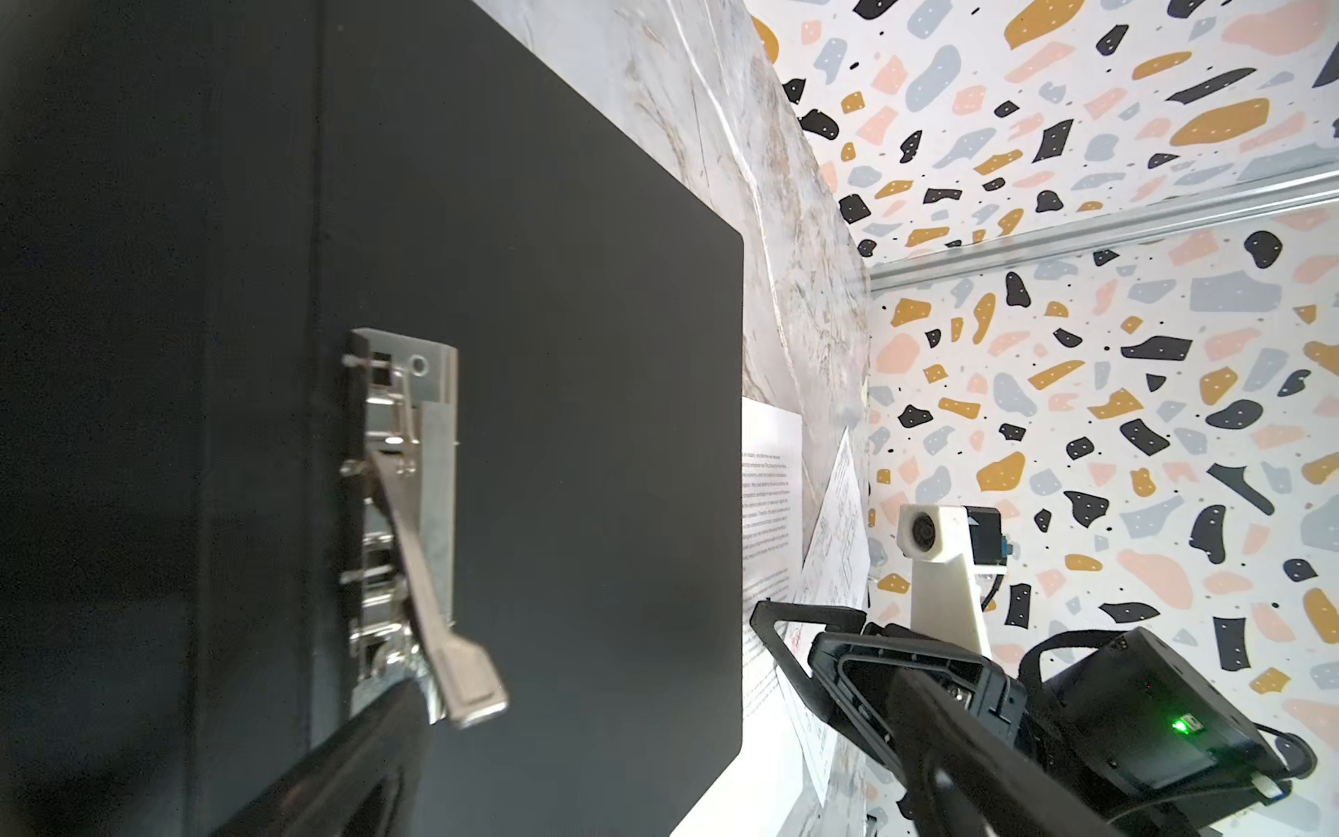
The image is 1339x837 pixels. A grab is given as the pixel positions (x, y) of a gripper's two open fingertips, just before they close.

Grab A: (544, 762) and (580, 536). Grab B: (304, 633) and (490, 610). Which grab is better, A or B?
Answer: B

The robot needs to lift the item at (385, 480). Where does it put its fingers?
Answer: [[275, 610], [511, 616]]

